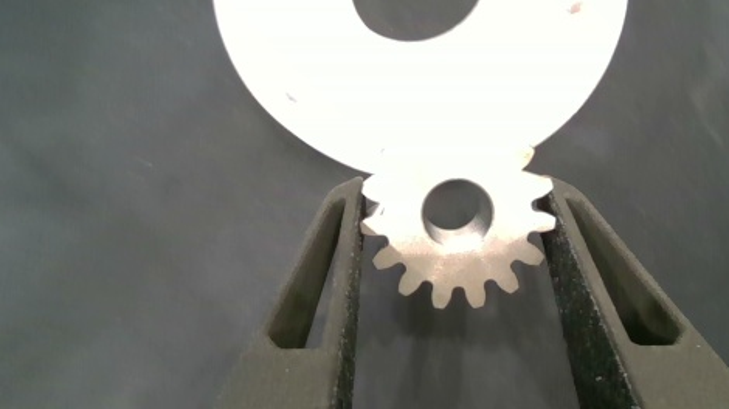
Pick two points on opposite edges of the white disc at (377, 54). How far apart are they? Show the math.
True span ≈ 13.1 cm
Opposite edges: (230, 54), (611, 54)
Span in pixels = 611 − 230 = 381 px
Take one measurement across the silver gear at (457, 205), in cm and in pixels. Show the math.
True span ≈ 2.7 cm
Opposite edges: (456, 161), (461, 287)
Span in pixels = √((461 − 456)² + (287 − 161)²) = 126 px
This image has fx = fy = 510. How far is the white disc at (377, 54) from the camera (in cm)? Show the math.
Distance = focal length × true span ÷ span in pixels = 510 × 13.1 ÷ 381 = 17.5 cm
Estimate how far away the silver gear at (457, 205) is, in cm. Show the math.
Distance = focal length × true span ÷ span in pixels = 510 × 2.7 ÷ 126 = 10.9 cm
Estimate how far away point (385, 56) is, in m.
0.17
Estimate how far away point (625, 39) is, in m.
0.17
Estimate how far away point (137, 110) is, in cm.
18.1
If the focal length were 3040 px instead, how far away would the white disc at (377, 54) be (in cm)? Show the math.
Distance = focal length × true span ÷ span in pixels = 3040 × 13.1 ÷ 381 = 104.5 cm
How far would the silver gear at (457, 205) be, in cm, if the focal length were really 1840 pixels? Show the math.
Distance = focal length × true span ÷ span in pixels = 1840 × 2.7 ÷ 126 = 39.4 cm
